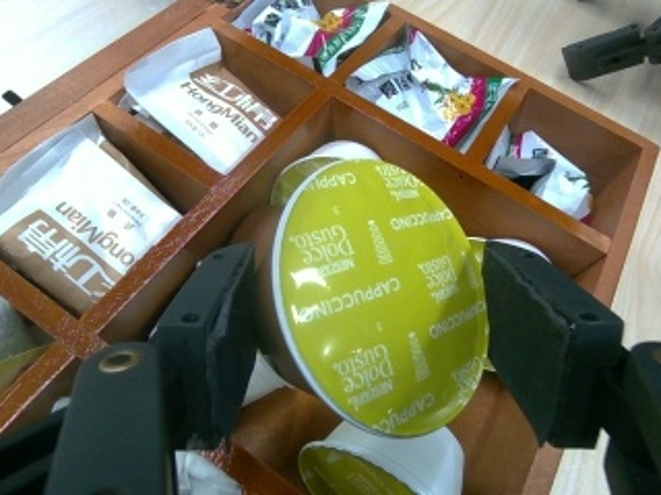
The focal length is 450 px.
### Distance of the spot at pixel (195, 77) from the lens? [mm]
185 millimetres

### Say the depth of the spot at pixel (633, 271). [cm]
22.2 centimetres

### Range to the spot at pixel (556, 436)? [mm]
74 millimetres

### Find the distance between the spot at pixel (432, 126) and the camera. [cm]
19.4 centimetres

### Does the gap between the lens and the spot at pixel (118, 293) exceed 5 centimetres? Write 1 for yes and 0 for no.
1

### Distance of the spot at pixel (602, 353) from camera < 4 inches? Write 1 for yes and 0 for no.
1

